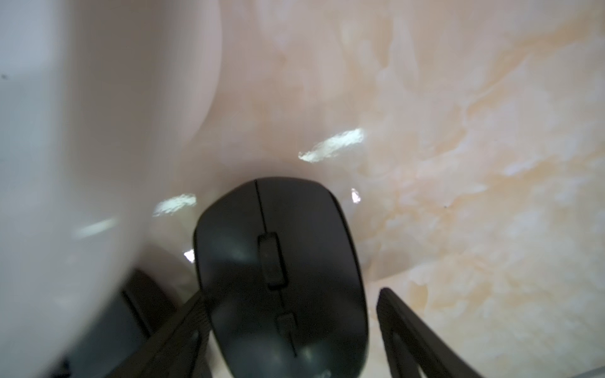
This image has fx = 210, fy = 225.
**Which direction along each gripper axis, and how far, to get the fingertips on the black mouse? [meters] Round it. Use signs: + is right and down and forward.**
(-0.01, -0.04, -0.01)

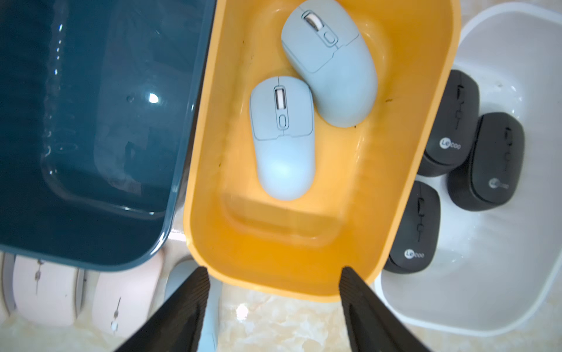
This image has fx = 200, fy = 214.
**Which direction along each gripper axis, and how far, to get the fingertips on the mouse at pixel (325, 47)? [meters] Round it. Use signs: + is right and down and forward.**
(0.04, -0.10, 0.12)

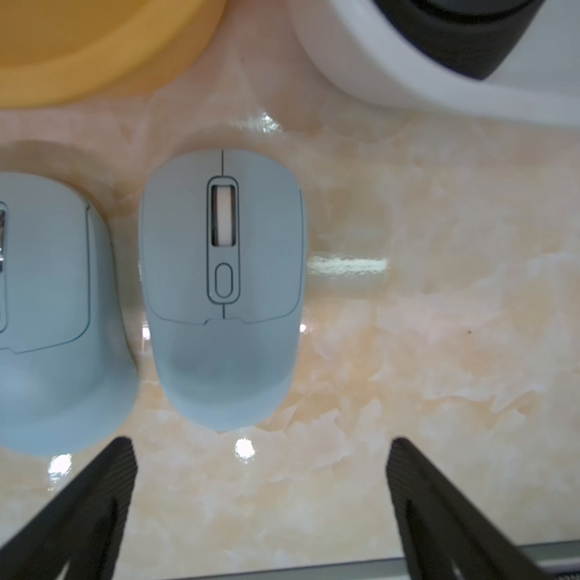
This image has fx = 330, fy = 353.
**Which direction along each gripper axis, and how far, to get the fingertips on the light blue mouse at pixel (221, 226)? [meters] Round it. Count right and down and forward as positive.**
(-0.01, -0.06, 0.03)

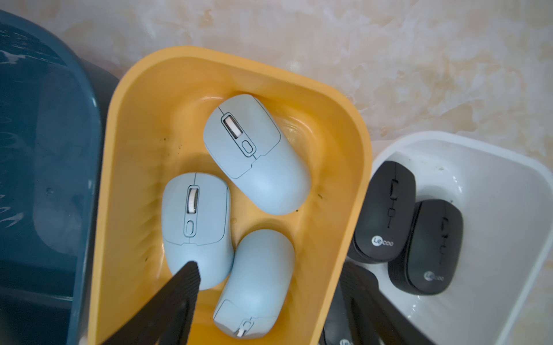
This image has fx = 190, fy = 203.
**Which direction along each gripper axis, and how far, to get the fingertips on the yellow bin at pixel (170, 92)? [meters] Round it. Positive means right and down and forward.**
(-0.08, -0.07, 0.09)

